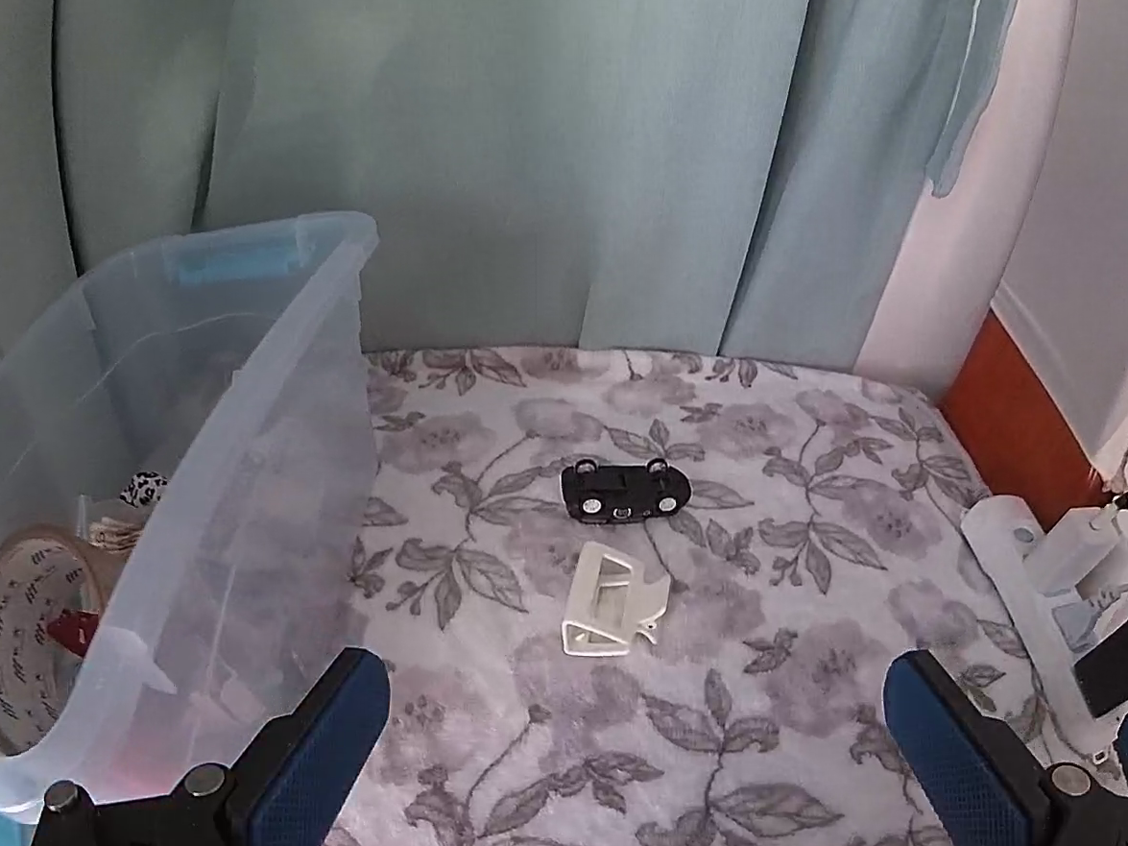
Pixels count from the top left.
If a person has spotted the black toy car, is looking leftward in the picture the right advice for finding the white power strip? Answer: No
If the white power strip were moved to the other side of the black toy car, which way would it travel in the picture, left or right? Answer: Left
